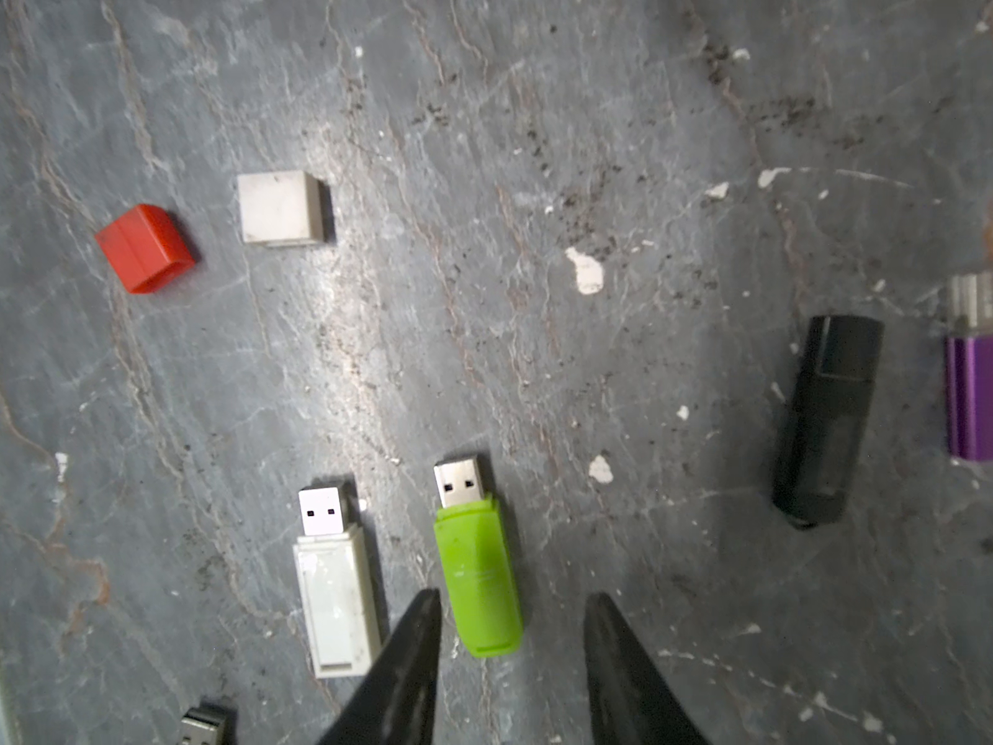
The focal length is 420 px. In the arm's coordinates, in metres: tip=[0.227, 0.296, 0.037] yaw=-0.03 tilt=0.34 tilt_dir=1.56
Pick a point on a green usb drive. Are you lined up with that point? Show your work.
Green usb drive: pixel (473, 568)
Where the gripper would land: (523, 542)
Offset right in the picture ≈ -0.014 m
Offset up in the picture ≈ -0.002 m
Picture right, in the arm's axes = (cos(yaw), sin(yaw)) = (cos(-0.03), sin(-0.03)) = (1.000, -0.030)
Picture up, in the arm's axes = (-sin(yaw), cos(yaw)) = (0.030, 1.000)
Move = offset right × picture right + offset up × picture up = -0.014 × (1.000, -0.030) + (-0.002) × (0.030, 1.000) = (-0.014, -0.002) m
New position = tip + move = (0.227, 0.296) + (-0.014, -0.002) = (0.213, 0.294) m
Distance to move = √((-0.014)² + (-0.002)²) = 0.014 m
Lined up (within 0.02 m)? 0.014 < 0.02, so yes
